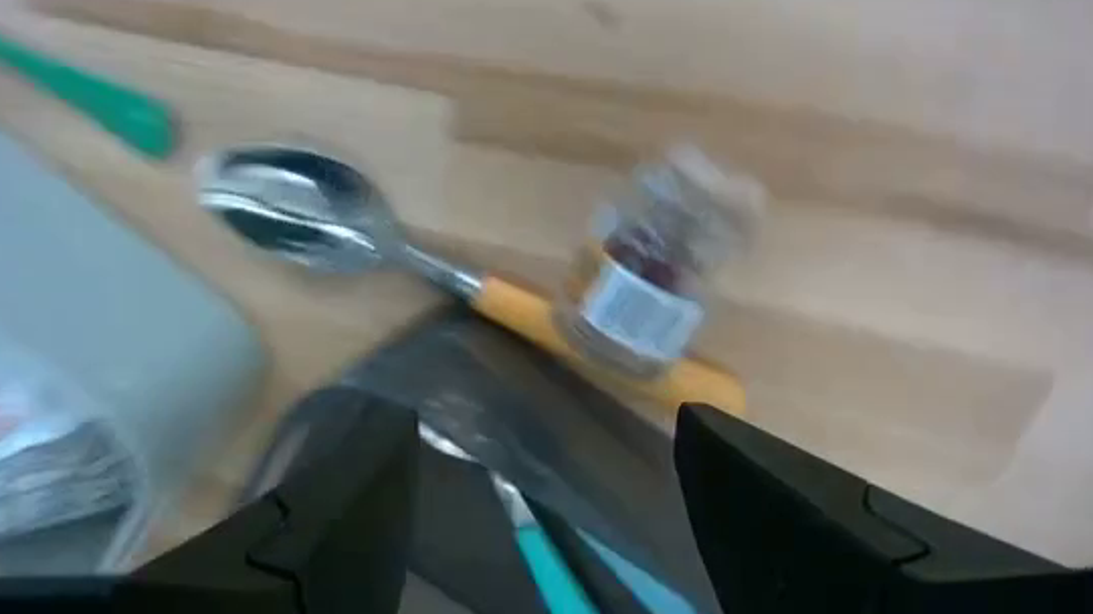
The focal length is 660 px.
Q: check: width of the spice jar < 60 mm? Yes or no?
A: Yes.
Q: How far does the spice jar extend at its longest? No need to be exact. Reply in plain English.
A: Tip to tip, the spice jar measures about 68 mm.
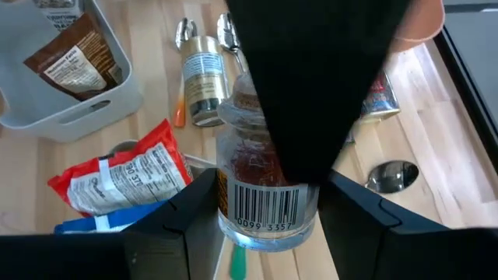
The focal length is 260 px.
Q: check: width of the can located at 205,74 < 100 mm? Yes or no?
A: Yes.
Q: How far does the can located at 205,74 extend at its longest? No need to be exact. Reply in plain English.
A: Tip to tip, the can located at 205,74 measures about 124 mm.
